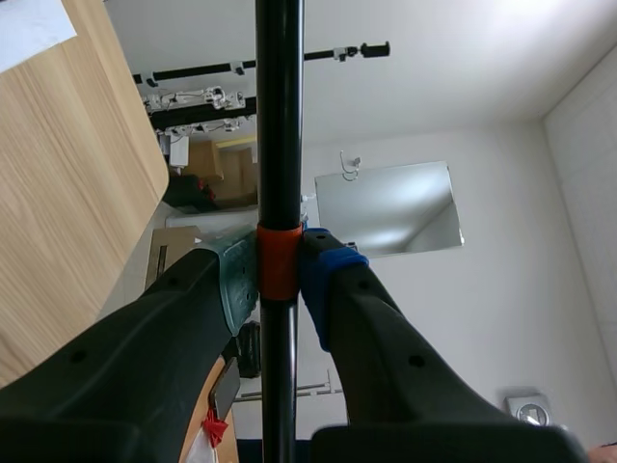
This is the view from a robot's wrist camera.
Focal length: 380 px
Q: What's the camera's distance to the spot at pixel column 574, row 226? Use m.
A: Roughly 2.320 meters from the viewpoint.
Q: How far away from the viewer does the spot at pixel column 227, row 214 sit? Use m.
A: The camera is 2.278 meters from the spot at pixel column 227, row 214.
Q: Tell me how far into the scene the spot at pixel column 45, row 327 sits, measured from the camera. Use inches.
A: About 13.3 inches from the camera.
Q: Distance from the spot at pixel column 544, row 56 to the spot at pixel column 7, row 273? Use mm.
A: Close to 2258 millimeters.
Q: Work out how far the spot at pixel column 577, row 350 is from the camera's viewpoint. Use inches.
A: Close to 87.7 inches.
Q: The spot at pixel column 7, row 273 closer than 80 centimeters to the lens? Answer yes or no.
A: yes
